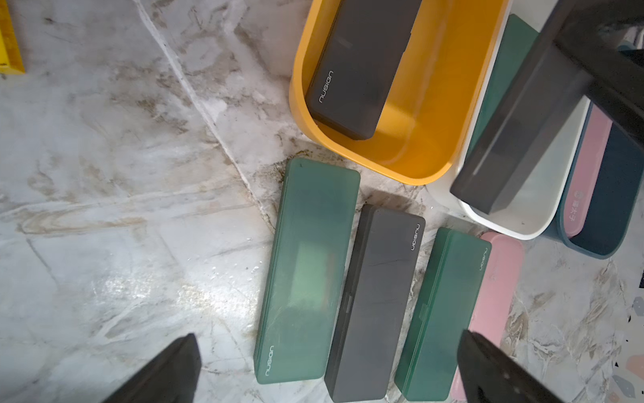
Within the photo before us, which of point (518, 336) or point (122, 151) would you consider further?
point (518, 336)

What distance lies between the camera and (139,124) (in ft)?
0.687

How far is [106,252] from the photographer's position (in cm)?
21.4

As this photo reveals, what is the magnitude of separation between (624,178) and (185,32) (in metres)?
0.561

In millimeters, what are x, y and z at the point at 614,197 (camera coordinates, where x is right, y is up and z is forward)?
(416, 6, 369)

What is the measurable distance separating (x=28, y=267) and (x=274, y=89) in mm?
221

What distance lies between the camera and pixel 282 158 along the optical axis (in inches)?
9.89

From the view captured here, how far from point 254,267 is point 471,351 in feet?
0.669

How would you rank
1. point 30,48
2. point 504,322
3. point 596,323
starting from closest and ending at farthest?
point 30,48
point 504,322
point 596,323

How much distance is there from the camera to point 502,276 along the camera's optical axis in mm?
352

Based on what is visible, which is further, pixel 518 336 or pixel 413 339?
pixel 518 336

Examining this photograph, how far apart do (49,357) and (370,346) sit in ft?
0.880

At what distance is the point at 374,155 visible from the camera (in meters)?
0.280

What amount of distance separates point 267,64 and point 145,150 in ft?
0.391

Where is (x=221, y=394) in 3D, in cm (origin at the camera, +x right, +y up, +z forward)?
(-9.5, -17.1, 26.2)

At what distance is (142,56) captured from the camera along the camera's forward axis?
0.670 ft

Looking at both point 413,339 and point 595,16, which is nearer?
point 595,16

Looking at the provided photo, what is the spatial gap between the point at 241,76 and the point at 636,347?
0.890 m

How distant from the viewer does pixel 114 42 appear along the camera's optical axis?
7.78 inches

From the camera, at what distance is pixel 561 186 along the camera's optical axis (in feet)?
0.970

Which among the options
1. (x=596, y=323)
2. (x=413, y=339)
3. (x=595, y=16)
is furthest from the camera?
(x=596, y=323)

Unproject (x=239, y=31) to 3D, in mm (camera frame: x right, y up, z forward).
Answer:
(-69, 133, 224)

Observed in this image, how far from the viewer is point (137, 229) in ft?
0.718
